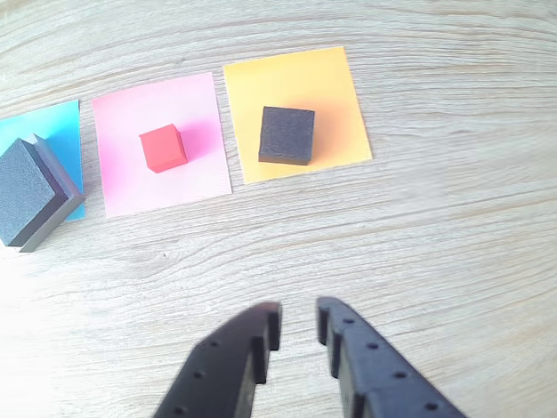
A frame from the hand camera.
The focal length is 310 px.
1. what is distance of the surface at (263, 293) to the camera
Depth: 32.7 centimetres.
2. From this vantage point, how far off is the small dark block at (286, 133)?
About 32.6 centimetres.
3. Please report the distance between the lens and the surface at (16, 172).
Roughly 30.7 centimetres.
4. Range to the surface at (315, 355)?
The camera is 31.1 centimetres from the surface at (315, 355).
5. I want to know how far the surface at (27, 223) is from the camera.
30.0 centimetres or so.
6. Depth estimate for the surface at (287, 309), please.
It's about 32.1 centimetres away.
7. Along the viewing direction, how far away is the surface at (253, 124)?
Around 35.1 centimetres.
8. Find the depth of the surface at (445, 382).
Depth: 31.0 centimetres.
